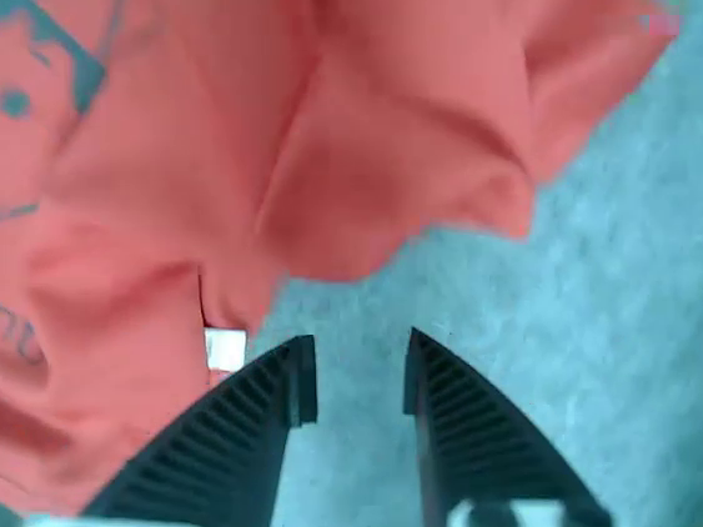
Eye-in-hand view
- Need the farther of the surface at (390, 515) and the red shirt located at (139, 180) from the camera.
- the surface at (390, 515)
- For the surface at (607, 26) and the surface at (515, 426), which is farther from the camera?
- the surface at (607, 26)
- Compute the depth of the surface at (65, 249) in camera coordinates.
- 20.1 centimetres
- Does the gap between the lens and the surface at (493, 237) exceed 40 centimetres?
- no
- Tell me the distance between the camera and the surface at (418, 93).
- 17.9 centimetres
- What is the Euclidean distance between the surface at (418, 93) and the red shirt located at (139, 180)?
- 9.9 centimetres
